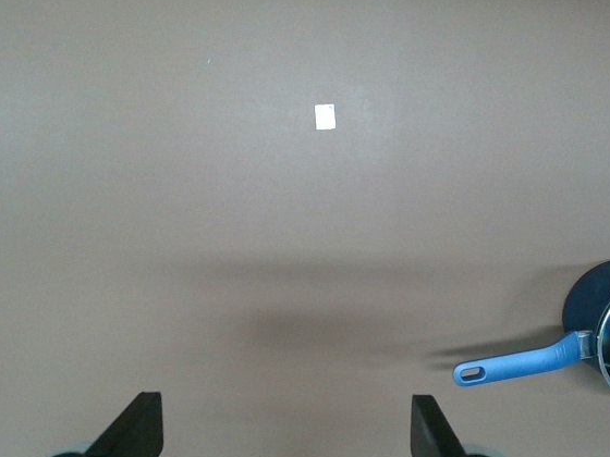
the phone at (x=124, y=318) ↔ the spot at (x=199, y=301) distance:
Can't see any phone
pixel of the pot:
(x=590, y=303)
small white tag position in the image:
(x=325, y=116)
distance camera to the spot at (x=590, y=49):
519 millimetres
